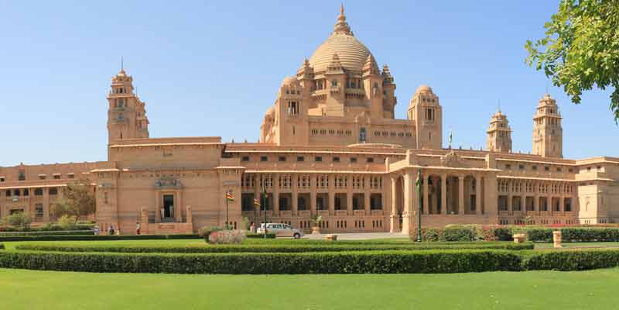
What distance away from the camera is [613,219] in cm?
7919

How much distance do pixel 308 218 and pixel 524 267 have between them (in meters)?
42.2

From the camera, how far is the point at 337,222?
66.4 m

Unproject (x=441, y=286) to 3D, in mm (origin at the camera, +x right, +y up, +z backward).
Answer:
(4220, -4196, -20453)

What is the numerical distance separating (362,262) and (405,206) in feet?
132

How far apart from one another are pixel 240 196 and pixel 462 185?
75.7 feet

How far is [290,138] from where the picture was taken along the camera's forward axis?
78.8 metres

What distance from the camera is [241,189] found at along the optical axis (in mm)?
66875

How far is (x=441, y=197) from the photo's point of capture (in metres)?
66.5

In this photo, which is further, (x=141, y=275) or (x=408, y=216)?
(x=408, y=216)

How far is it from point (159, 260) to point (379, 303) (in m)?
10.2

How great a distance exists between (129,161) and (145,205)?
4.62m

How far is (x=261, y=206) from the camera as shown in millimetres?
67312

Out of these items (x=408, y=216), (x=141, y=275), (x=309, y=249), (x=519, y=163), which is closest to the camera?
(x=141, y=275)

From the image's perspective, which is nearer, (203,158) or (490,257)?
(490,257)

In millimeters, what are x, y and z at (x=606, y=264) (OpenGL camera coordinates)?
(11908, -4394, -25656)

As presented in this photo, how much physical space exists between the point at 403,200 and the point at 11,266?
46.8m

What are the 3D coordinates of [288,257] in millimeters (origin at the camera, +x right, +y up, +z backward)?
(-759, -3793, -23656)

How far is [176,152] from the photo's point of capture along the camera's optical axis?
205 ft

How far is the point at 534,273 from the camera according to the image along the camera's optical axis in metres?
23.7

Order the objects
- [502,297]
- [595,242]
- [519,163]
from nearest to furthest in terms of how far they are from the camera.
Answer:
[502,297] → [595,242] → [519,163]

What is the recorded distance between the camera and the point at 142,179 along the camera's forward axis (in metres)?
62.4

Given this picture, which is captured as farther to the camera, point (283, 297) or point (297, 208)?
point (297, 208)
